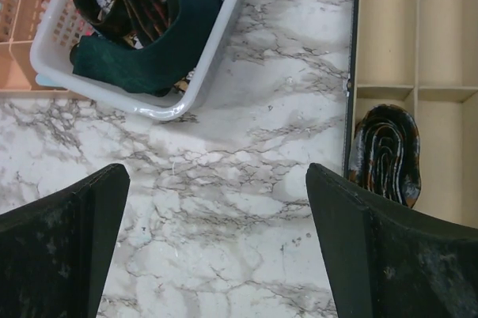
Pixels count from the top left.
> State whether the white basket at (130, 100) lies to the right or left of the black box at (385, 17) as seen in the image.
left
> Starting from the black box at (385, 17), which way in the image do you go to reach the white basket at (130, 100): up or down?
down
